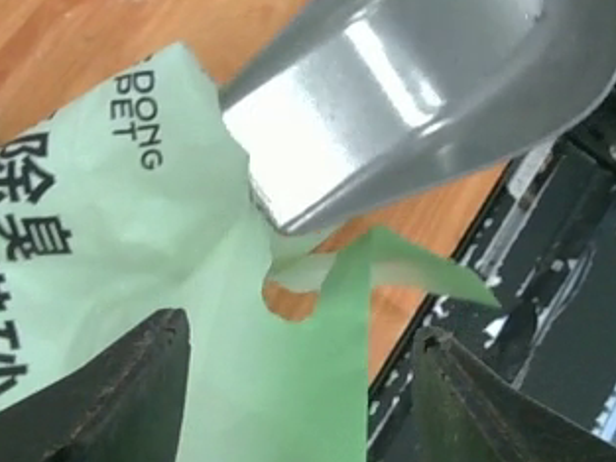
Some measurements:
Tell me which of pixel (x=331, y=390) and pixel (x=4, y=136) is more distant from the lens. Answer: Pixel (x=4, y=136)
Given pixel (x=221, y=404) and pixel (x=223, y=67), return the one closer to the camera. Answer: Pixel (x=221, y=404)
Please compute the straight-line distance between pixel (x=223, y=67) and pixel (x=4, y=136). Answer: 12.6 cm
what depth is pixel (x=254, y=115) at Answer: 25.3 cm
In this picture, how far from the camera is pixel (x=345, y=111)? Answer: 25.5 cm
Is pixel (x=613, y=61) more than 9 cm from where the picture was taken? Answer: Yes
